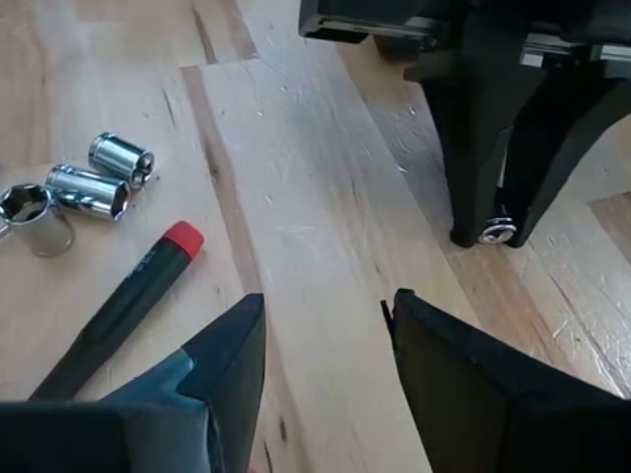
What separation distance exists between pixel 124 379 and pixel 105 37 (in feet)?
0.565

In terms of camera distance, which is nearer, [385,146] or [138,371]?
[138,371]

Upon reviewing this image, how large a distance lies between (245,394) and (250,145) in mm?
139

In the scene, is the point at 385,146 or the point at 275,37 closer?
the point at 385,146

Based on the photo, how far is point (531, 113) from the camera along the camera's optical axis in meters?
0.188

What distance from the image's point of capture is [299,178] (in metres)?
0.193

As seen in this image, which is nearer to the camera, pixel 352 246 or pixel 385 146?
pixel 352 246

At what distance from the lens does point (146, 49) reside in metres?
0.213

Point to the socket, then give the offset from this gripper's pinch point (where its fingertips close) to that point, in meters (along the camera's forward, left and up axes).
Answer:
(500, 235), offset (0.083, -0.077, 0.019)

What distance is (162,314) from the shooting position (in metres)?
0.153

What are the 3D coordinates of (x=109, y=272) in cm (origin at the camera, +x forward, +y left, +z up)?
(15.6, 7.8, -1.4)

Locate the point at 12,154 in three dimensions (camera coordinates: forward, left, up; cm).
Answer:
(17.1, 12.8, 3.5)

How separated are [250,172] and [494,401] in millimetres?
148

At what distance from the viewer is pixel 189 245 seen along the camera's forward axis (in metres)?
0.153

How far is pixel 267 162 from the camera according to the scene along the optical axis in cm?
19.3

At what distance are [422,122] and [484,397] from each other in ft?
0.595

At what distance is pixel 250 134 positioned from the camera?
0.653 ft

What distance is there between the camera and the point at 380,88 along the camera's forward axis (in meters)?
0.230
